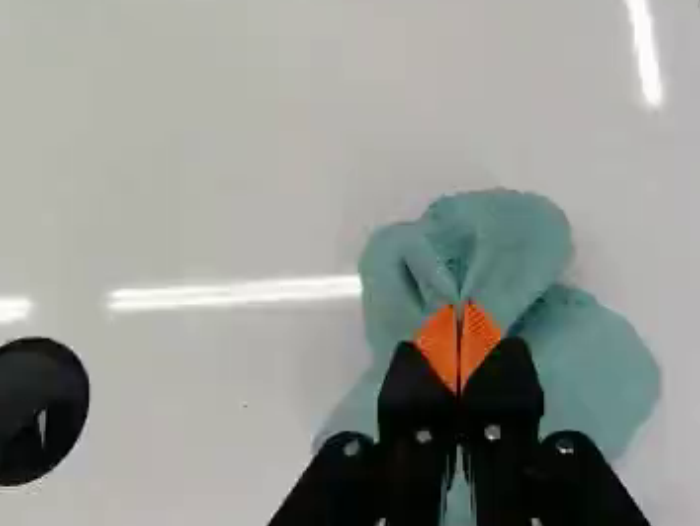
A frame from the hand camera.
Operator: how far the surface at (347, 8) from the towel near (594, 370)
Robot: Around 32.2 centimetres
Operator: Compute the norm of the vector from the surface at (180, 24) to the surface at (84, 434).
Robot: Around 29.8 centimetres
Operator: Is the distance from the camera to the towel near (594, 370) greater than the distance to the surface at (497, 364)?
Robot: Yes
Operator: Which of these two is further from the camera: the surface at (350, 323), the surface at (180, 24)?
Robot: The surface at (180, 24)
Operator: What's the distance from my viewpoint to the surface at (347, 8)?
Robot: Around 37.2 centimetres
